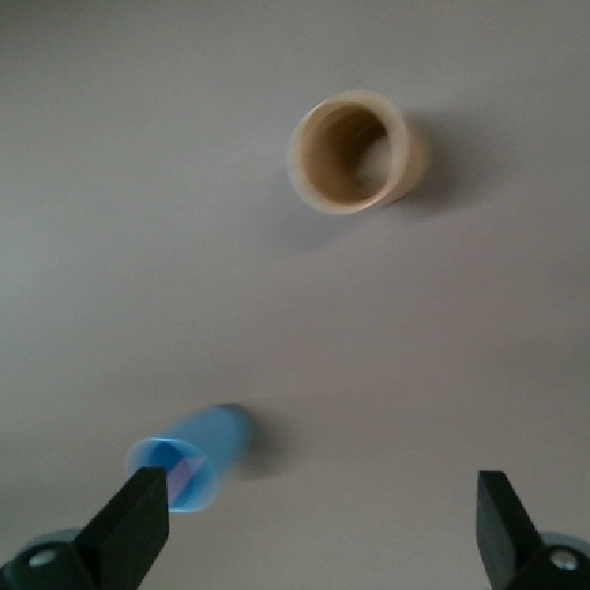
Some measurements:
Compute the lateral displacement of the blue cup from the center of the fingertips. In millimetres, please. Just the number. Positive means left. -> 141
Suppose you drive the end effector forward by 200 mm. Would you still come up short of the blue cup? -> Yes
